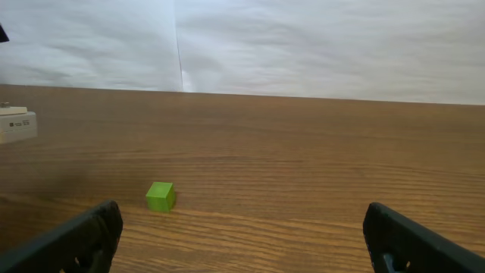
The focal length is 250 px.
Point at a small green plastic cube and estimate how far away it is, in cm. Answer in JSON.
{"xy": [161, 194], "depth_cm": 30.8}
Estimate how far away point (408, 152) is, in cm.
42.7
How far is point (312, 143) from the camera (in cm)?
44.9
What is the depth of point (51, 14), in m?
0.584
